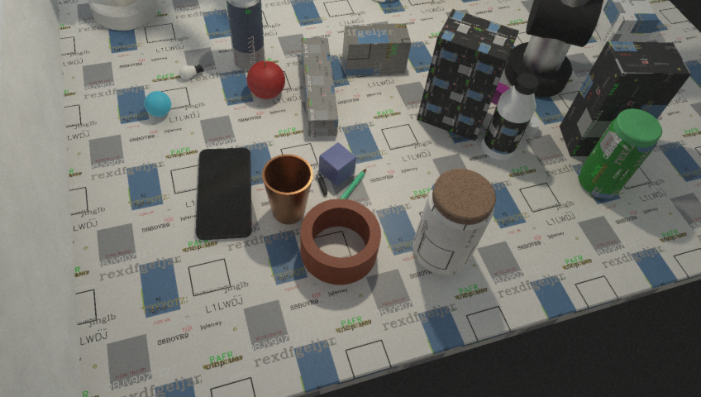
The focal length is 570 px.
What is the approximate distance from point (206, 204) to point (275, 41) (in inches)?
14.42

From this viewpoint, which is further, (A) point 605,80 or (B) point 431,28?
(B) point 431,28

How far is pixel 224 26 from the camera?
3.364 feet

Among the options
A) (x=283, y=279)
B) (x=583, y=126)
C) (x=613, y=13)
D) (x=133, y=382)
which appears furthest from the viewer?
(x=613, y=13)

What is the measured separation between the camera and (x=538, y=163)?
89.8 centimetres

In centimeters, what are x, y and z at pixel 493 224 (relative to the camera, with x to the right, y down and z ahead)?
(20.7, 3.8, 82.5)

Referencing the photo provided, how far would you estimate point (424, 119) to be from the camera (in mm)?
923

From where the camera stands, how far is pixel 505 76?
3.304 feet

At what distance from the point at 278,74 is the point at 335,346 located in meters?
0.43

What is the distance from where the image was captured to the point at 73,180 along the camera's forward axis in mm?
813

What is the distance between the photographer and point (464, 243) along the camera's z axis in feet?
2.29

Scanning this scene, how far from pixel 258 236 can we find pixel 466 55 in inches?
15.10

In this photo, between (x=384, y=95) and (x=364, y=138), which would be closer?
(x=364, y=138)

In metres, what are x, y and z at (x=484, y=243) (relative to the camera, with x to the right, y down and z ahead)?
(0.189, 0.064, 0.805)

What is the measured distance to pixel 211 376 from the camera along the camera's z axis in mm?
671

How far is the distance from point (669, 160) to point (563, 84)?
0.21m

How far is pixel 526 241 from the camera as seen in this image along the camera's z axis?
2.664 ft
